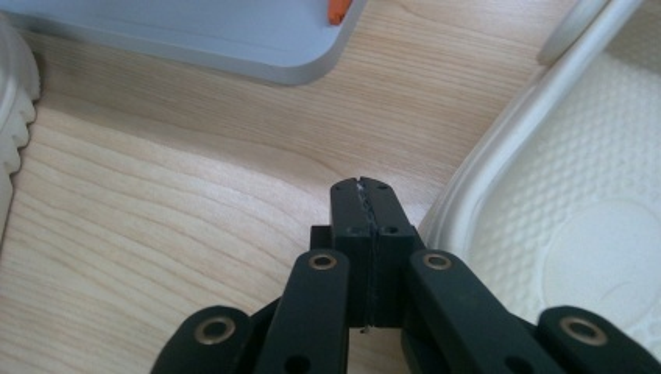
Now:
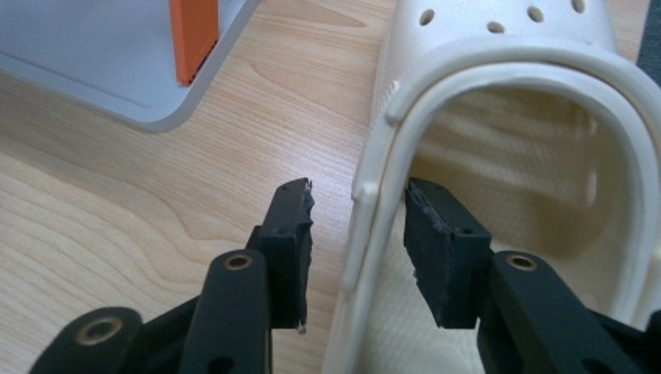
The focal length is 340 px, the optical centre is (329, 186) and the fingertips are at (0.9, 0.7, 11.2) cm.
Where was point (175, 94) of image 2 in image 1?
[322, 34]
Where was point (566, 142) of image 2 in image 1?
out of view
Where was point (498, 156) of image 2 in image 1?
out of view
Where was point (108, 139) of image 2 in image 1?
[232, 98]
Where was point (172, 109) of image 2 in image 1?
[321, 51]
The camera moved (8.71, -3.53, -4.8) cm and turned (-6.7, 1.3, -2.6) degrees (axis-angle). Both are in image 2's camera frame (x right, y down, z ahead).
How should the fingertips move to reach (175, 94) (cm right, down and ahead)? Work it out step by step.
Same point in image 1: (322, 34)
Lens distortion: small
Without the rotation = (322, 34) rotated by (6.7, -1.3, 2.6) degrees = (322, -17)
Shift in x = 322 − 175 = 147 px
Pixels from centre = 322 − 329 = -7 px
Depth = (focal length × move right − pixels from centre × move ahead) ÷ shift = (340 × 8.71 − (-7) × (-4.8)) ÷ 147 = (2961.4 − 33.6) ÷ 147 = 2927.8 ÷ 147 = 19.9 cm
Right of the camera = (x − centre x) × depth ÷ focal length = (175 − 329) × 19.9 ÷ 340 = -9.0 cm
Down from the camera = (y − centre y) × depth ÷ focal length = (94 − 186) × 19.9 ÷ 340 = -5.4 cm
Offset = (right, down, depth) − fingertips = (-9.0, -5.4, 19.9) − (0.9, 0.7, 11.2) = (-9.9, -6.1, 8.7) cm
Between the fingers? no
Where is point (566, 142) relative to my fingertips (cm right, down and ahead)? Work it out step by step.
Same point in image 1: out of view, so can't triangulate
Depth ≈ 16.5 cm
Right of the camera = (x − centre x) × depth ÷ focal length = (566 − 329) × 16.5 ÷ 340 = 11.5 cm
Down from the camera = (y − centre y) × depth ÷ focal length = (142 − 186) × 16.5 ÷ 340 = -2.1 cm
Offset = (right, down, depth) − fingertips = (11.5, -2.1, 16.5) − (0.9, 0.7, 11.2) = (10.6, -2.8, 5.3) cm
Between the fingers? no
